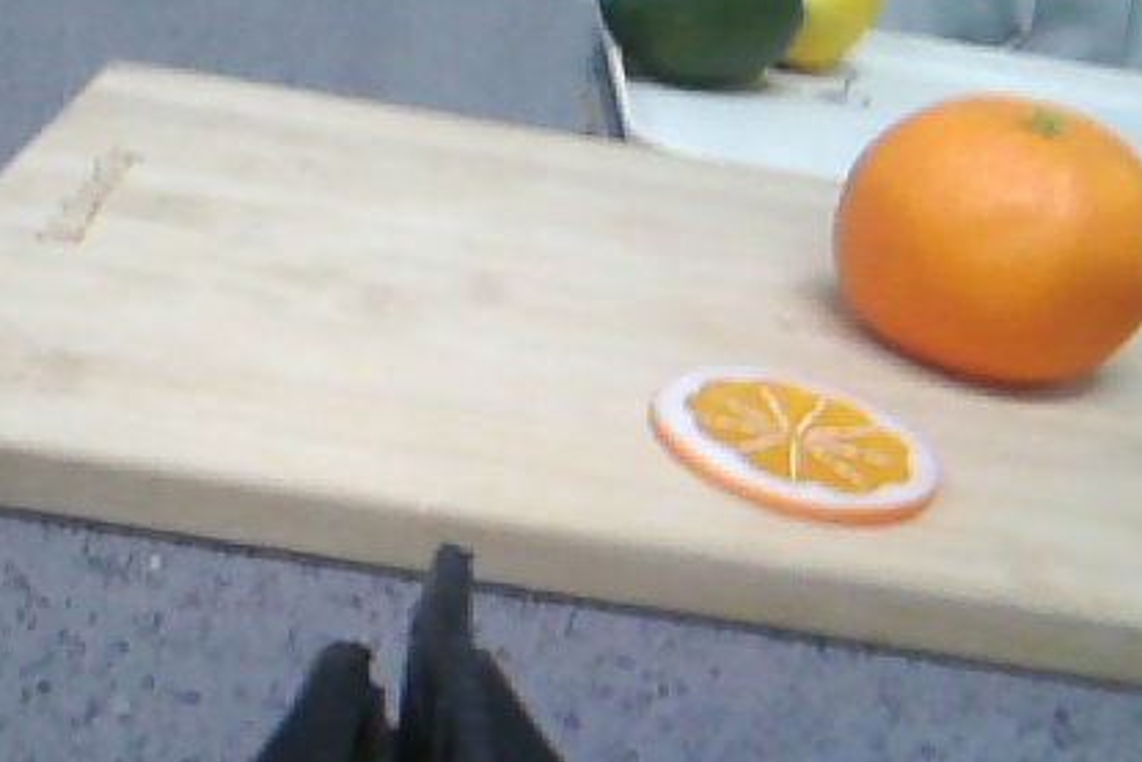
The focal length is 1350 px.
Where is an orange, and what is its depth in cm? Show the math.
Position in the image: (1005, 235)
Endpoints: (957, 373), (1046, 107)
Size in pixels = √((1046 - 957)² + (373 - 107)²) = 280 px
Physical size ≈ 6.6 cm
Depth = focal length × physical size / size in pixels = 1350 × 6.6 / 280 = 31.8 cm
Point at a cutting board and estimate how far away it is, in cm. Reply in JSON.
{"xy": [240, 312], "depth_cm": 30.3}
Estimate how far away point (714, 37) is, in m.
0.566
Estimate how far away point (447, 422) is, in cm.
27.2
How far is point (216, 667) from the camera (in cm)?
22.2
